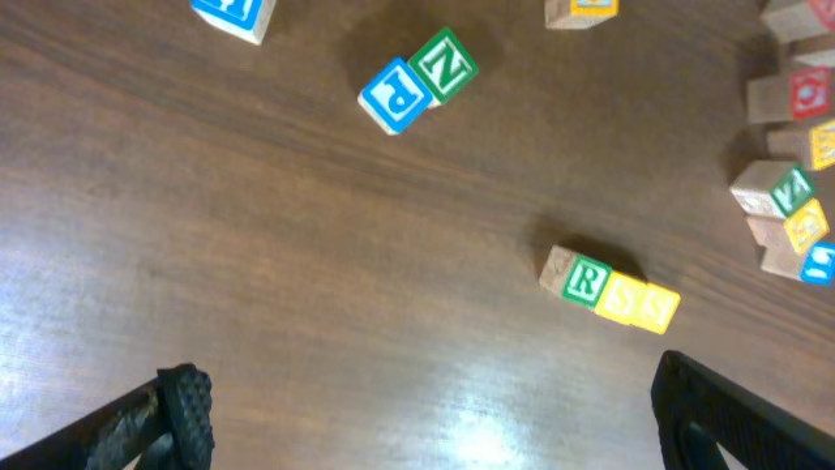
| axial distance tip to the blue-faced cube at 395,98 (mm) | 172 |
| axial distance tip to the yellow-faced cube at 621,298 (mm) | 170 |
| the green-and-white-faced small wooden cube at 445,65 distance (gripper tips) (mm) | 190 |
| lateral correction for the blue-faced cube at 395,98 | left |
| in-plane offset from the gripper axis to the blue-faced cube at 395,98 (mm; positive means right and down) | [-11, -37] |
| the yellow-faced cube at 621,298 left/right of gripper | right |
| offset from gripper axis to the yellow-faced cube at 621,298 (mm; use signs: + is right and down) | [140, 93] |
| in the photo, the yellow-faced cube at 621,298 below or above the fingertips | above |
